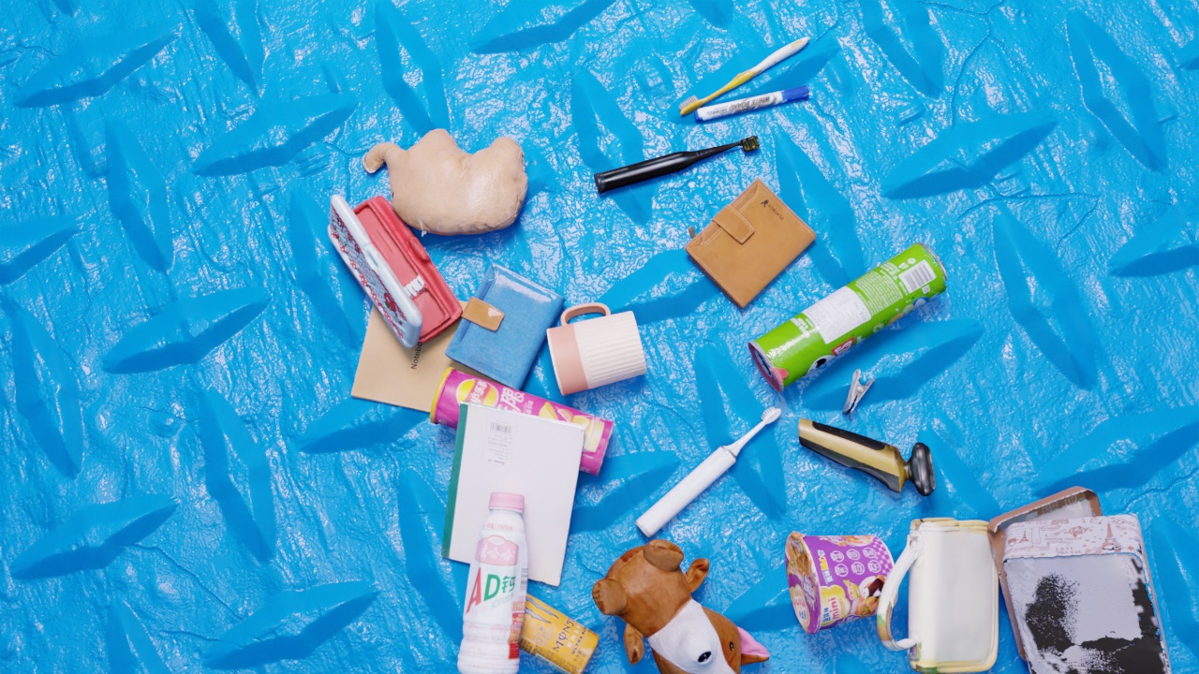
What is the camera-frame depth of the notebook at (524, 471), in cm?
101.0
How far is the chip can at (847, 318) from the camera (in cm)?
102.1
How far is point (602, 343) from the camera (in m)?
1.001
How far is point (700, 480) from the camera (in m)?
1.018
